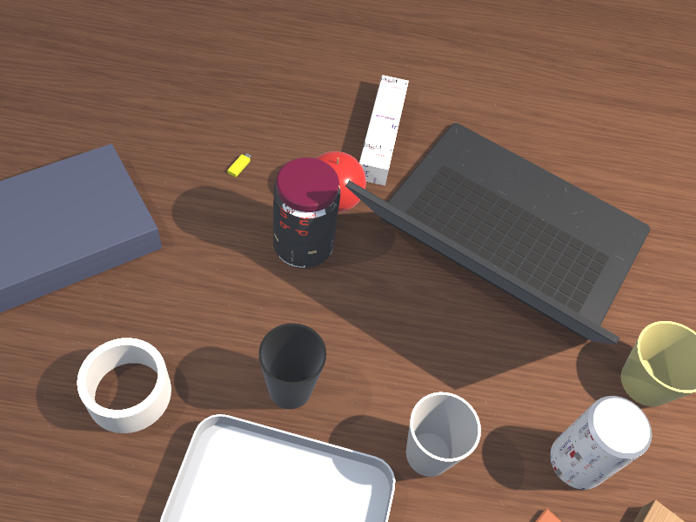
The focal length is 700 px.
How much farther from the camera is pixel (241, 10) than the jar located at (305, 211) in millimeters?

369 millimeters

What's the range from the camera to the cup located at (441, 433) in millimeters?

801 millimeters

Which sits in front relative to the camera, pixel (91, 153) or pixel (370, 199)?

Pixel (370, 199)

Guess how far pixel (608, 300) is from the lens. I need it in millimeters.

923 millimeters

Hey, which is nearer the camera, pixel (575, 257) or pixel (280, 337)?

Pixel (280, 337)

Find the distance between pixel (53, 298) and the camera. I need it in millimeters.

861 millimeters

